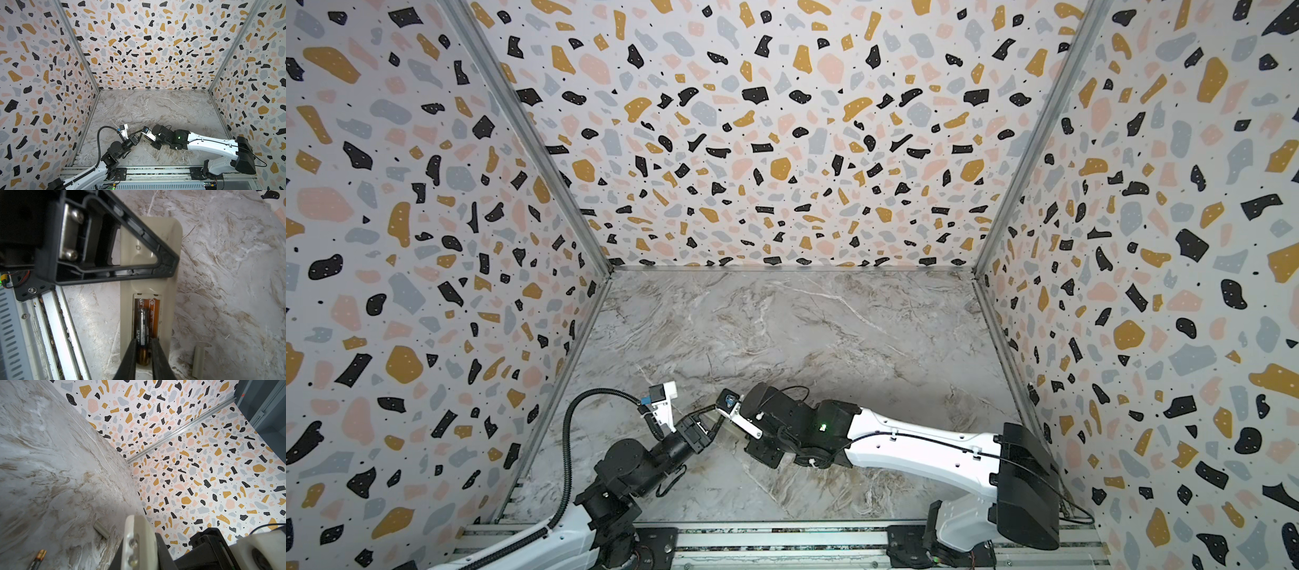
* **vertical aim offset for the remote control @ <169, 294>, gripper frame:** up: 0.040 m
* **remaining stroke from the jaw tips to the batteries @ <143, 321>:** 0.006 m
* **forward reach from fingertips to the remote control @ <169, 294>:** 0.013 m
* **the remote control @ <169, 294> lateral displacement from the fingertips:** right: 0.022 m
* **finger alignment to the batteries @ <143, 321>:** left: 0.000 m; up: 0.019 m
